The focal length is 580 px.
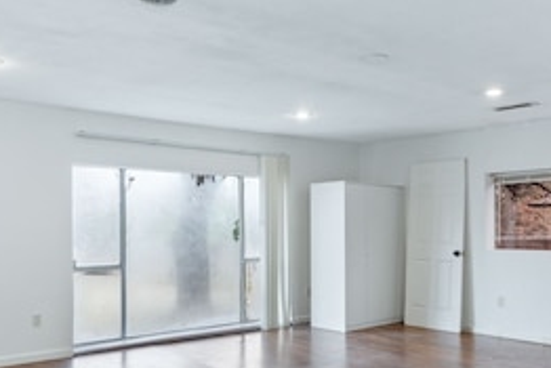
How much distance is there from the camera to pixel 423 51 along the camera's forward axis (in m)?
3.78

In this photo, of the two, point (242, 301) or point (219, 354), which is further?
point (242, 301)

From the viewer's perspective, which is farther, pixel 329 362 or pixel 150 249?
pixel 150 249

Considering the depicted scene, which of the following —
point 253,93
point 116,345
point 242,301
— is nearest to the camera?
point 253,93

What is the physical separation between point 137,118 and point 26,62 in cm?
204

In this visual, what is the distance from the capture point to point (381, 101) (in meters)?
5.34

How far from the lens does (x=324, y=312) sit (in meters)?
7.18

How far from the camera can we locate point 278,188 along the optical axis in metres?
7.28

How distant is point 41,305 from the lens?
17.8 feet

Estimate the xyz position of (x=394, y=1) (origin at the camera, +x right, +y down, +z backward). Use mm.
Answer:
(592, -893, -2949)

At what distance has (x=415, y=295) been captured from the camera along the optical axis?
24.2 ft

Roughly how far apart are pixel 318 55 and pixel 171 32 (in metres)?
0.98

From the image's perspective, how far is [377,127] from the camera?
22.3ft

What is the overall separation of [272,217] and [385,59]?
3.53 metres

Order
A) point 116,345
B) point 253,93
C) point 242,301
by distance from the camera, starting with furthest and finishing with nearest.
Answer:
1. point 242,301
2. point 116,345
3. point 253,93

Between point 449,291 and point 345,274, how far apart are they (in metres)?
1.26

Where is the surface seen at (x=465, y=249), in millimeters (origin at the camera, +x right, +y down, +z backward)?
(2279, 795, -6865)

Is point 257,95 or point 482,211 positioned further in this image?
point 482,211

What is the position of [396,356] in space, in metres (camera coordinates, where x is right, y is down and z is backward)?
(1.18, 1.69, -5.53)

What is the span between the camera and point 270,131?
705cm

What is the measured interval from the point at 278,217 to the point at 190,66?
3.39 meters

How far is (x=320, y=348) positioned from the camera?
5.99 metres

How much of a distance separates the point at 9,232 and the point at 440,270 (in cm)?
481
